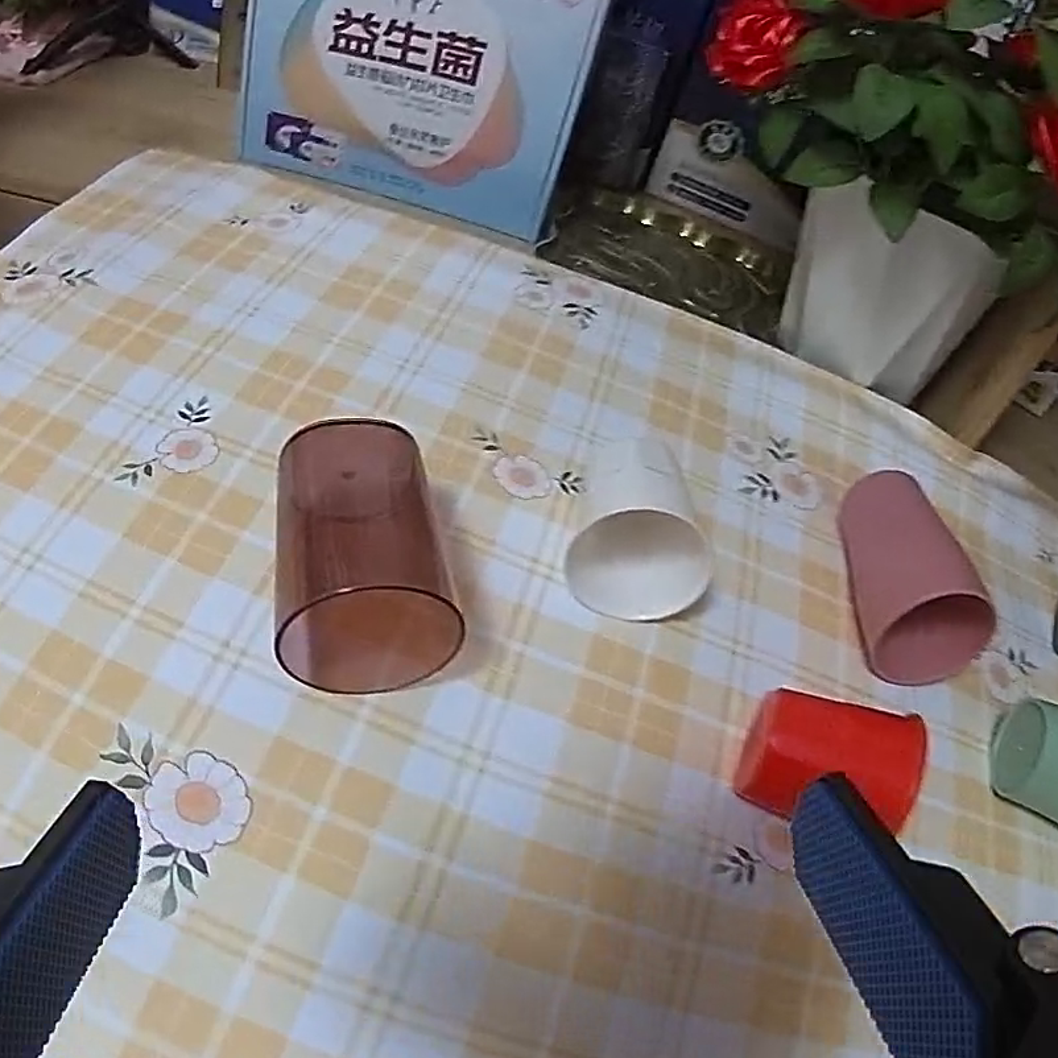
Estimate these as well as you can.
Reading the scene left to right like a line of text, which comes first, the white cup seen at x=637, y=550 or the translucent brown cup seen at x=367, y=604?
the translucent brown cup
The red cup seen at x=806, y=735 gets reached by a sideways scan starting at the image centre if the scan goes which way, left or right?
right
To have a horizontal scan of the image reach the translucent brown cup seen at x=367, y=604 only after the white cup seen at x=637, y=550, should it begin at the left or right edge?
right
